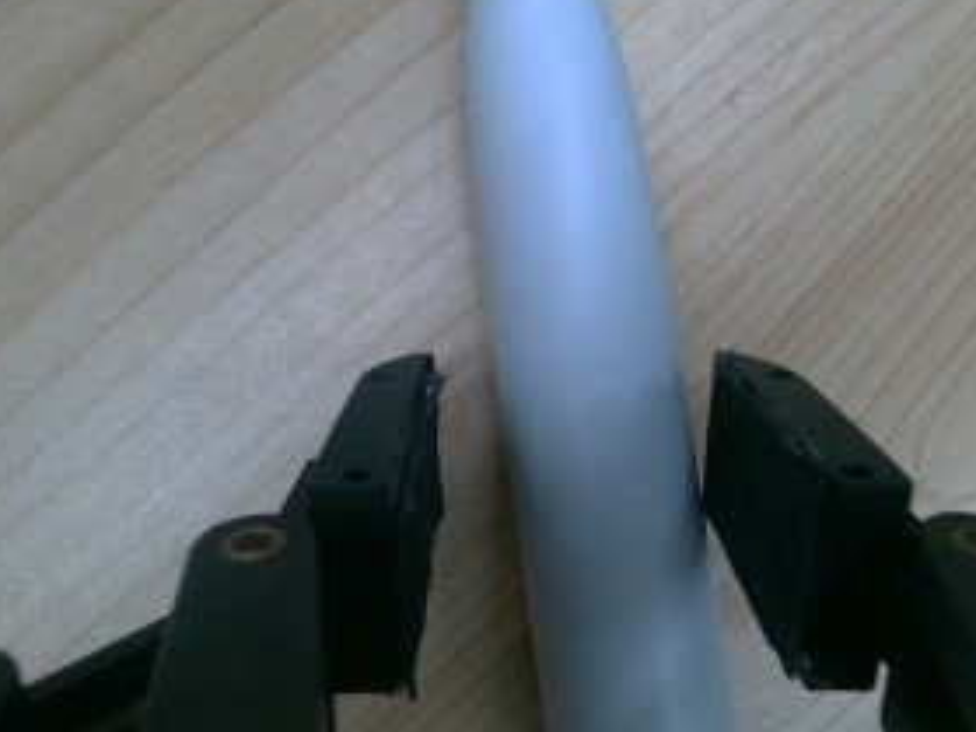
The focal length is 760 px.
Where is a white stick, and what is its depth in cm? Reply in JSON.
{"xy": [634, 674], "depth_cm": 8.4}
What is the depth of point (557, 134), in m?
0.087
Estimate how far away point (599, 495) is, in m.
0.085
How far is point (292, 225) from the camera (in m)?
0.114
